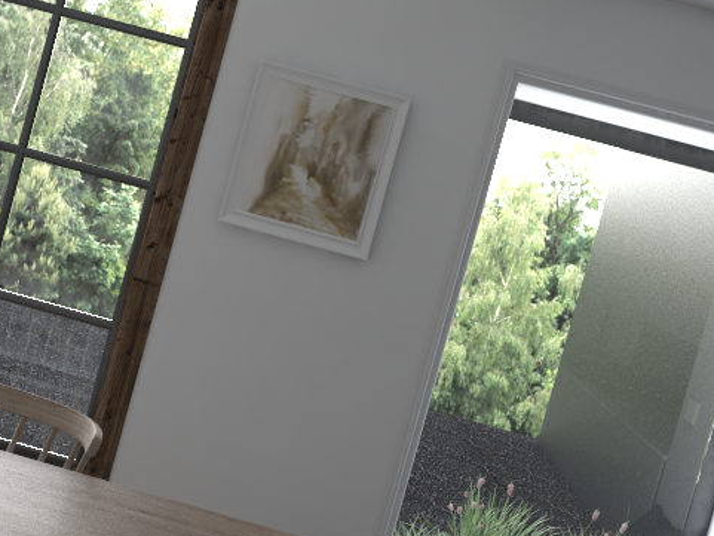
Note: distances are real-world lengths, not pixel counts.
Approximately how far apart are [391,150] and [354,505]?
1.01 metres

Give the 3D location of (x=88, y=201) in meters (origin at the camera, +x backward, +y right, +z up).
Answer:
(-3.84, -0.80, 0.20)

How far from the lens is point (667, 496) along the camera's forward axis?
444 cm

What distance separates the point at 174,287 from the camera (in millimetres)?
3727

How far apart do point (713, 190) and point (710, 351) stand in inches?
20.3

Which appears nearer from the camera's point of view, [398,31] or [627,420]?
[398,31]

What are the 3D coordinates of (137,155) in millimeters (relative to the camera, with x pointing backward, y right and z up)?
(-3833, -650, 333)

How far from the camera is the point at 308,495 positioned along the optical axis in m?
3.79

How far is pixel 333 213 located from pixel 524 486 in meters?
1.27

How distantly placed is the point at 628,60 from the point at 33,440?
205 centimetres

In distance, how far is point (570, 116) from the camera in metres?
4.31

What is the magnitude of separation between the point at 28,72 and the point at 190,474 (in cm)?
127

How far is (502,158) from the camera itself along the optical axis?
4.32 meters

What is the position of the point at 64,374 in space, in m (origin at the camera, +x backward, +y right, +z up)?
(-3.88, -0.87, -0.32)

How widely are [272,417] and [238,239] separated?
52 cm

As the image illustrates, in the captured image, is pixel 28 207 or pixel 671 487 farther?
pixel 671 487

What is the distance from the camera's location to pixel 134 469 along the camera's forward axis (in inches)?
148

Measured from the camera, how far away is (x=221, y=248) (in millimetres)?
3722

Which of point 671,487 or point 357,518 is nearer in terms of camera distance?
point 357,518

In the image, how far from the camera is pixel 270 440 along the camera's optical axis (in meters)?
3.77

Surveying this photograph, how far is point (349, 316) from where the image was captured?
3.75 m
